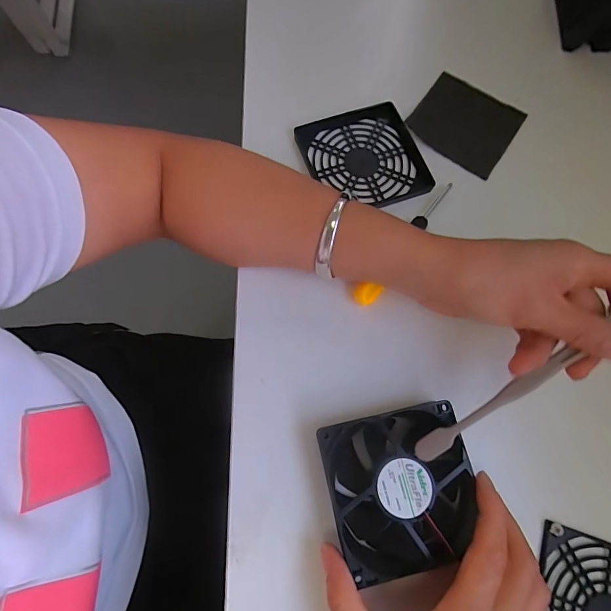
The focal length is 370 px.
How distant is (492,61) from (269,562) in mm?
748

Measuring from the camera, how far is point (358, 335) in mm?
285

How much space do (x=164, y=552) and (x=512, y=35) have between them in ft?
2.810

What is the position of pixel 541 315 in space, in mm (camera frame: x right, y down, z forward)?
(133, 5, 210)

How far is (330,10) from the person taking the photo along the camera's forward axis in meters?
0.567

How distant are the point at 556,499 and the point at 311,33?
710 mm

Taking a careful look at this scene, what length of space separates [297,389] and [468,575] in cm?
14.7

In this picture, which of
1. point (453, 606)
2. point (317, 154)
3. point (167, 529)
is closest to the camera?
point (453, 606)

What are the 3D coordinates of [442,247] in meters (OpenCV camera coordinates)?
(0.085, -0.036, 0.230)

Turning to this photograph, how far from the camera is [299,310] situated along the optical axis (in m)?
0.293

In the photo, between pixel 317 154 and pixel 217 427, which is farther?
pixel 217 427

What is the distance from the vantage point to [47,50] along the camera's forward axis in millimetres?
1199

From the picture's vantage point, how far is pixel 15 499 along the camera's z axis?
0.193 metres

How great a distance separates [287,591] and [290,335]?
0.169m

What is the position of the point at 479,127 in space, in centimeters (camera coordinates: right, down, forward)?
(16.5, -16.9, 35.3)

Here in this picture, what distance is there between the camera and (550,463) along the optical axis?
302mm

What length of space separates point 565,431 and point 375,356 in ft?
0.645

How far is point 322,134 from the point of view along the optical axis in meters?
0.347

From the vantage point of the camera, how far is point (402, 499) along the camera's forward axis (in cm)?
23.4

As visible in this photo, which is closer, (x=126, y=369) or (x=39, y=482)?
(x=39, y=482)

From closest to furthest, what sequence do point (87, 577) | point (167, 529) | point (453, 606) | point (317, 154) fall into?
point (453, 606)
point (87, 577)
point (317, 154)
point (167, 529)

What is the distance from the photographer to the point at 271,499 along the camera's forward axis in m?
0.256
